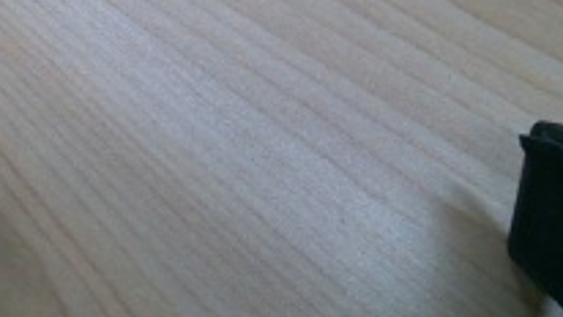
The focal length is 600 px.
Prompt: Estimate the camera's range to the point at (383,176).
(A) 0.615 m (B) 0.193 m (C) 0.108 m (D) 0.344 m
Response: (C) 0.108 m

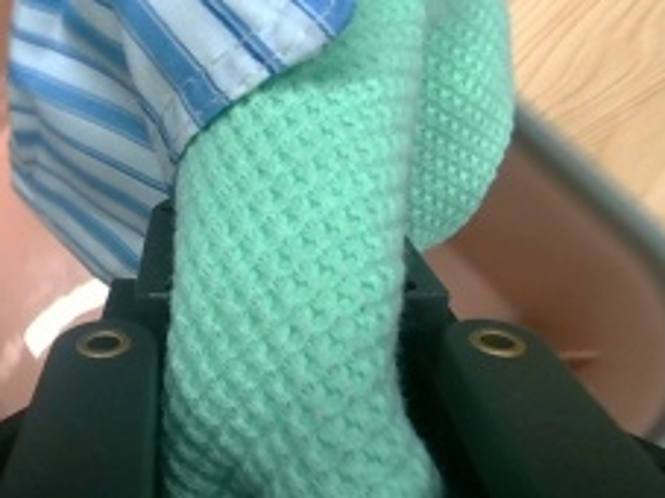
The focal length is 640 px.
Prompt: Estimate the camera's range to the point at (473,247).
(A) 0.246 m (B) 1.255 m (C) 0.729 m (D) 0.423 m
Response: (A) 0.246 m

